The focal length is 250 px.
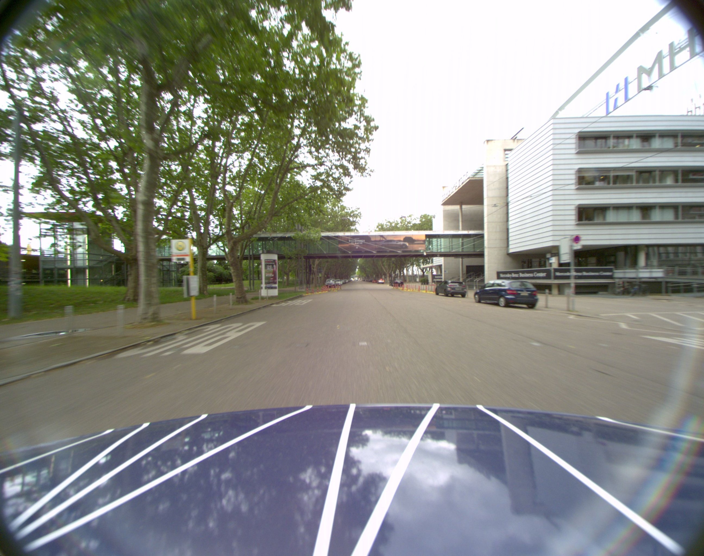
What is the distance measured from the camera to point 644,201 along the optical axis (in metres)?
20.2

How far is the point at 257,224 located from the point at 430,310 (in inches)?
535

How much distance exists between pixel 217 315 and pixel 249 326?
4.19 m

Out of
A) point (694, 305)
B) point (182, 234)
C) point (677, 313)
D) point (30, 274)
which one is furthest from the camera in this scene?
point (30, 274)

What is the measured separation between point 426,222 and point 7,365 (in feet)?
258

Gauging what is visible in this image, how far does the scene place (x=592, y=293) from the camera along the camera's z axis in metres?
21.2

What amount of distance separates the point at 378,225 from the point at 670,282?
64.2m

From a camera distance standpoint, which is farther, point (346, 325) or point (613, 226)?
point (613, 226)

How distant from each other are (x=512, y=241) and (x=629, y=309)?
14.2 meters

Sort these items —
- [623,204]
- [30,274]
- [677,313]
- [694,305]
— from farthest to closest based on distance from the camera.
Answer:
1. [30,274]
2. [623,204]
3. [694,305]
4. [677,313]

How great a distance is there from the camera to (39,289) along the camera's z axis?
51.4 ft

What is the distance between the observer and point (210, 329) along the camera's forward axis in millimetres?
9337

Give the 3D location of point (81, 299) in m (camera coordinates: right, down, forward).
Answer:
(-16.68, 1.15, 15.16)

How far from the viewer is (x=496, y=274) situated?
28.5 metres

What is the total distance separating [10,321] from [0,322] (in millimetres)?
351

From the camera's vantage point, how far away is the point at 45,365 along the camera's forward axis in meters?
5.35

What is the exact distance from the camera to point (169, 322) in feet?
34.9

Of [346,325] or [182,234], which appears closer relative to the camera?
[346,325]

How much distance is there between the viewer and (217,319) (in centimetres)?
1133

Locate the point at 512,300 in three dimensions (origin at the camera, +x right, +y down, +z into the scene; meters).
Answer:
(8.47, 1.07, 13.13)

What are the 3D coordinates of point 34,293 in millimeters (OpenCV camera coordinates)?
(-18728, 734, 14497)

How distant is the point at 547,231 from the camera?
21.0 metres

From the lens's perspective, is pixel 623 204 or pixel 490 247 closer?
pixel 623 204
